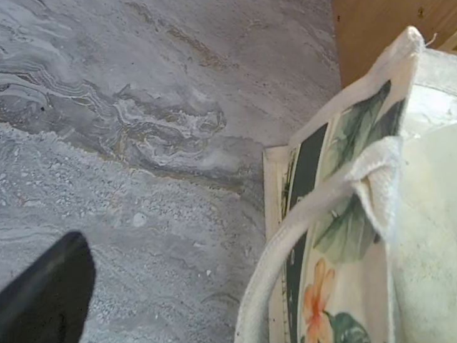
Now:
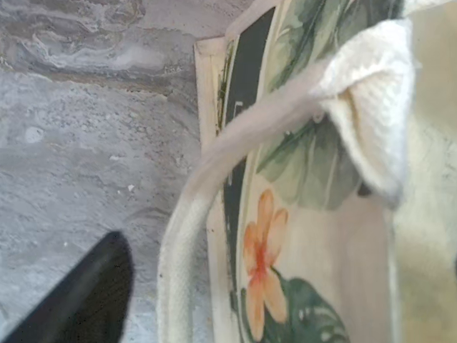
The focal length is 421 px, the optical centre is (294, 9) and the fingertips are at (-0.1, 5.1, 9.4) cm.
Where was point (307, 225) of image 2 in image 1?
[347, 274]
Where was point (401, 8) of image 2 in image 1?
[398, 129]
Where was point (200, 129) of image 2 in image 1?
[265, 225]
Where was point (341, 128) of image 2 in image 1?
[362, 199]
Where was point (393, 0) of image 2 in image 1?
[394, 124]
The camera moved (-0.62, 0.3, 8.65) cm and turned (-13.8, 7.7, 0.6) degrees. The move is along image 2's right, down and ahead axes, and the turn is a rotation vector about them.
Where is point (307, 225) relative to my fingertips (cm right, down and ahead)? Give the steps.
Match in image 1: (347, 274)
Lens distortion: small, but non-square pixels can throw off triangulation
Depth ≈ 11.5 cm
Right of the camera ≈ 0.4 cm
Down from the camera ≈ 5.5 cm
Offset = (right, down, depth) − fingertips = (0.4, 5.5, 11.5) − (-0.1, 5.1, 9.4) = (0.5, 0.4, 2.1) cm
Between the fingers? no
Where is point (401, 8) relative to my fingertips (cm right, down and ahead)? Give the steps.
Match in image 1: (398, 129)
Lens distortion: small
With the camera's turn undone = (398, 129) rotated by (13.8, -7.7, -0.6) degrees = (337, 22)
Parallax in x = 337 − 401 = -64 px
Pixels from centre = 337 − 294 = 43 px
Depth = (focal length × move right − pixels from centre × move ahead) ÷ parallax = (421 × (-0.62) − 43 × 8.65) ÷ (-64) = (-261.02 − 371.95) ÷ (-64) = -632.97 ÷ (-64) = 9.9 cm
Right of the camera = (x − centre x) × depth ÷ focal length = (401 − 294) × 9.9 ÷ 421 = 2.5 cm
Down from the camera = (y − centre y) × depth ÷ focal length = (8 − 9) × 9.9 ÷ 421 = 0.0 cm
Offset = (right, down, depth) − fingertips = (2.5, 0.0, 9.9) − (-0.1, 5.1, 9.4) = (2.6, -5.1, 0.5) cm
Between the fingers? no
